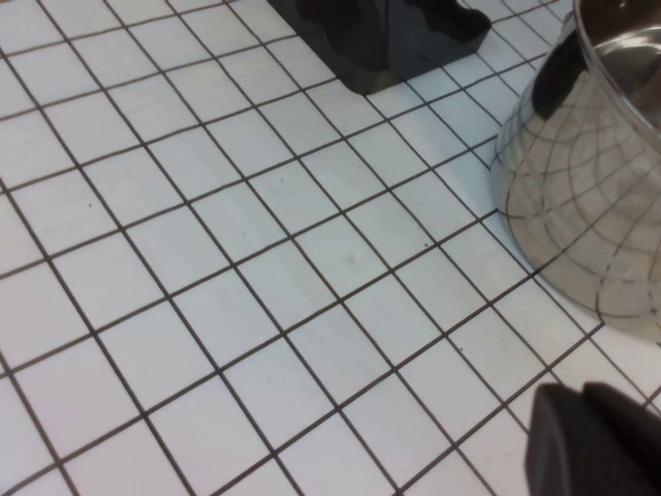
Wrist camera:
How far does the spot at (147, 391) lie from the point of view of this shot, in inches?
11.9 in
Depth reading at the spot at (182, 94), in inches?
16.1 in
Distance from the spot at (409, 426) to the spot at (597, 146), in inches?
6.7 in
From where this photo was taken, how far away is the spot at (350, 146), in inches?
16.5 in
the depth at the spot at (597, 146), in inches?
12.6 in
